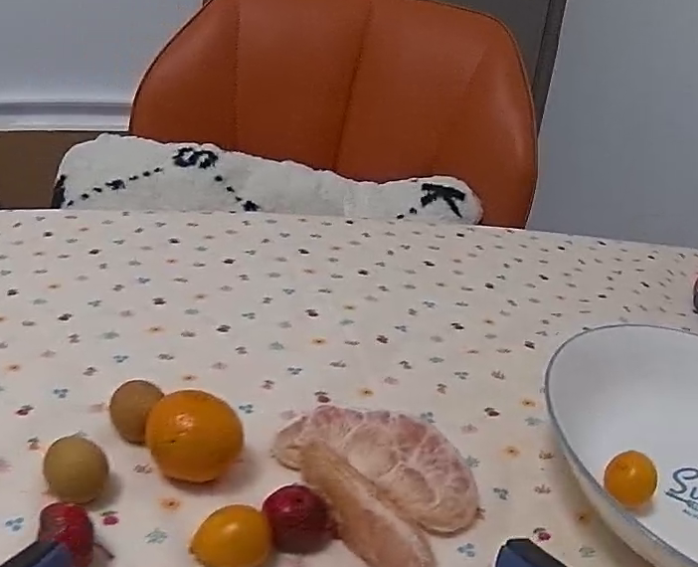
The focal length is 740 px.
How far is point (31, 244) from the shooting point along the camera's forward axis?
466mm

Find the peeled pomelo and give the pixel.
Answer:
[385, 480]

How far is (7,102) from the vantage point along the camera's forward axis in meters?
1.580

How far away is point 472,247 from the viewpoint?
569 mm

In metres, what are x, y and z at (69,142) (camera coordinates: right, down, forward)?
(-0.629, -0.334, 1.589)

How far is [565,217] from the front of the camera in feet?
5.856

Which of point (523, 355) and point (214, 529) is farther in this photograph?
point (523, 355)

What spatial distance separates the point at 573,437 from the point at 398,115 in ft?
2.003

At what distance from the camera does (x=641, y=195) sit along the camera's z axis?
1.492 meters

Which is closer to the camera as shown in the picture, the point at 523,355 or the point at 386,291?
the point at 523,355

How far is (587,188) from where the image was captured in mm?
1694

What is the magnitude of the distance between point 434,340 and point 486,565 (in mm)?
172

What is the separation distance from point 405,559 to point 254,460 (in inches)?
3.59

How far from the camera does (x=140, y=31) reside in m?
1.598

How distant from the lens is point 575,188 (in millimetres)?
1749

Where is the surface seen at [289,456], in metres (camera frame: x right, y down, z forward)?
(-0.025, 0.072, 0.306)

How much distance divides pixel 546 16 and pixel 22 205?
1.371 m

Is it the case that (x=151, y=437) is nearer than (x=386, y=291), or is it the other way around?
(x=151, y=437)
